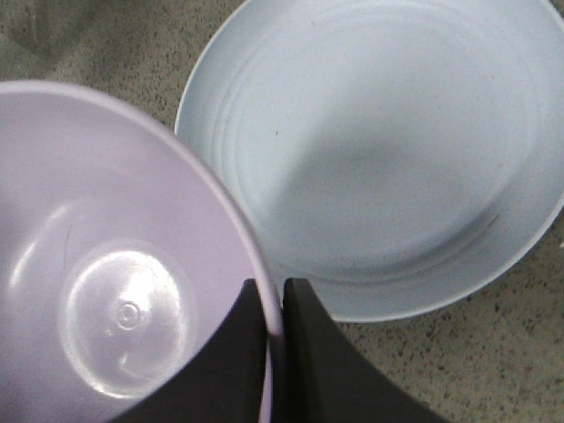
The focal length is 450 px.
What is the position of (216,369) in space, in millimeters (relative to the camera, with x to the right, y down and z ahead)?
(-11, 26, 75)

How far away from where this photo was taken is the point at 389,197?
9.60 inches

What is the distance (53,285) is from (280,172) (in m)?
0.145

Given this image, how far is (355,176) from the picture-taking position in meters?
0.254

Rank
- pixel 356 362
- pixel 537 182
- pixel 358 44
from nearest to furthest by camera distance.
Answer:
pixel 356 362 < pixel 537 182 < pixel 358 44

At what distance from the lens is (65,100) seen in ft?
0.382

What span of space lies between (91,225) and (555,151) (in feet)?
0.677

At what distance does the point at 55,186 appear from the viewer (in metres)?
0.147

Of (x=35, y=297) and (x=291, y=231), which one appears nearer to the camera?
(x=35, y=297)

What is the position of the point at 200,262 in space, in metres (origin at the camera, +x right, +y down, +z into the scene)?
(-0.026, 0.017, 0.146)

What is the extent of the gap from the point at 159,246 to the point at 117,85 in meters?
0.245

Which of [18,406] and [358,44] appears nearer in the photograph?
[18,406]

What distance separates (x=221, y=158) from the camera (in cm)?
28.1

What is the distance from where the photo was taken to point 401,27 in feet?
0.887

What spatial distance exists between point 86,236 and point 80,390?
52 millimetres

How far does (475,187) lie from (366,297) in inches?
3.14

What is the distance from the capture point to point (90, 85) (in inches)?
14.26

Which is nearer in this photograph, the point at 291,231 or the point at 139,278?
the point at 139,278

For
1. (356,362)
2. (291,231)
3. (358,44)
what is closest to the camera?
(356,362)

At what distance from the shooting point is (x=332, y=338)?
0.087 meters

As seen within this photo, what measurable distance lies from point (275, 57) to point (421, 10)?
0.308ft

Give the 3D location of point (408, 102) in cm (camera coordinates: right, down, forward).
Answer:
(7.3, -6.3, 25.6)

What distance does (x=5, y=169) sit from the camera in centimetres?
14.0
